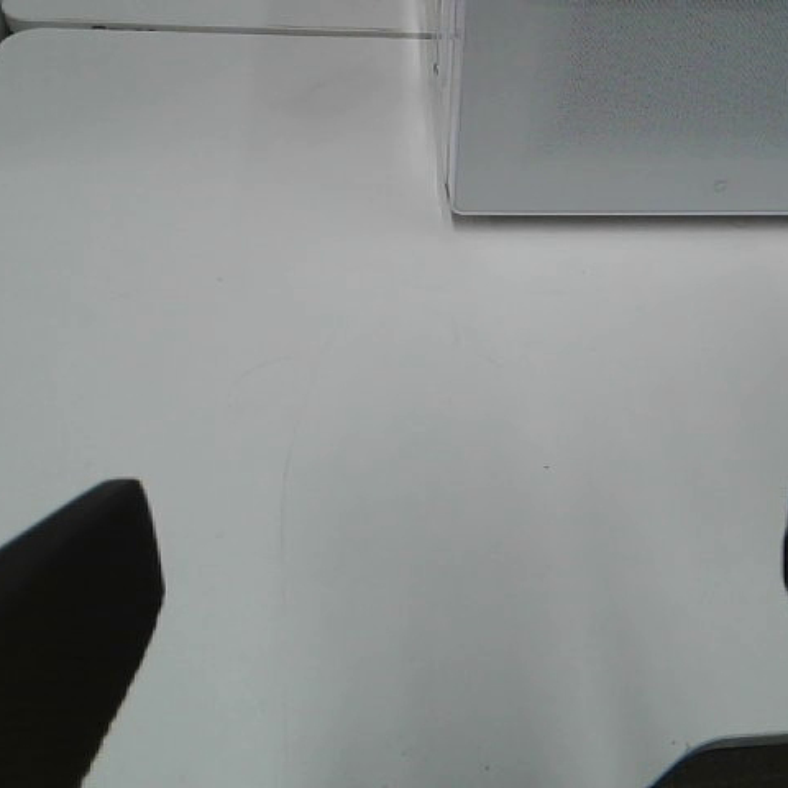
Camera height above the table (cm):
35.2
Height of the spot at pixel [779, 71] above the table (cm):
11.4
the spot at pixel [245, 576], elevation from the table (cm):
0.0
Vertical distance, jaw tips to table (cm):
24.0
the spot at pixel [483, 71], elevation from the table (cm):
11.4
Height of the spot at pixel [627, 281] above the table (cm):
0.0
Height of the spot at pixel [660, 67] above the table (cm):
11.5
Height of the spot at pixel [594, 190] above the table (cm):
2.9
